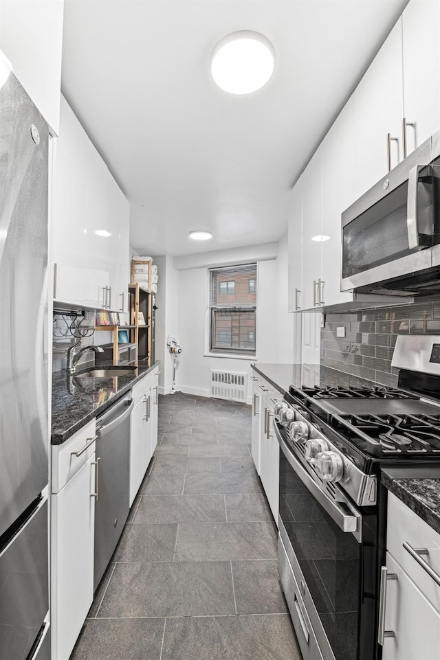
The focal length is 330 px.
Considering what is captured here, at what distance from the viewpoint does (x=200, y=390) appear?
5980 millimetres

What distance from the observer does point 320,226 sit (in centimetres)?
212

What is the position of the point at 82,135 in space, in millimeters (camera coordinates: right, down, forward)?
(-834, -1177, 1994)

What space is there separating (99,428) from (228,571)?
1.02 metres

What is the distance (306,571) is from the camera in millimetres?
1138

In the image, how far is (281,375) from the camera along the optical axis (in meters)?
2.34

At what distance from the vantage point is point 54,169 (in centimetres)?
108

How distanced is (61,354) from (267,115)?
2.16 metres

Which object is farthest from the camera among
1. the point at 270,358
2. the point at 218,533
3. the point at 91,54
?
the point at 270,358

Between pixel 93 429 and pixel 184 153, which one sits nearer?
pixel 93 429

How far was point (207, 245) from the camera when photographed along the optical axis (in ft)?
17.2

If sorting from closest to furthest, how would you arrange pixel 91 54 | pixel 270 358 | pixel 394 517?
pixel 394 517
pixel 91 54
pixel 270 358

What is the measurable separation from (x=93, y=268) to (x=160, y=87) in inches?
44.0

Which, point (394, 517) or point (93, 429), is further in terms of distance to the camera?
point (93, 429)

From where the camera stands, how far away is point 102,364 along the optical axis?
3230mm

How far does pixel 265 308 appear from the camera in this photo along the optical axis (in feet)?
17.4

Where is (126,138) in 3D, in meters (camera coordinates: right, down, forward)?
(-0.64, -1.32, 2.26)

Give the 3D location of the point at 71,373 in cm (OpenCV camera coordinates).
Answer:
(-109, 32, 242)

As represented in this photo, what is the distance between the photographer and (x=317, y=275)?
2176 mm

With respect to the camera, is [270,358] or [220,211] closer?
[220,211]

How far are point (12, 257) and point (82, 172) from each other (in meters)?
1.48

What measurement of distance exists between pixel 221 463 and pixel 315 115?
2.81 m

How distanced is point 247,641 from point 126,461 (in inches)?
40.1
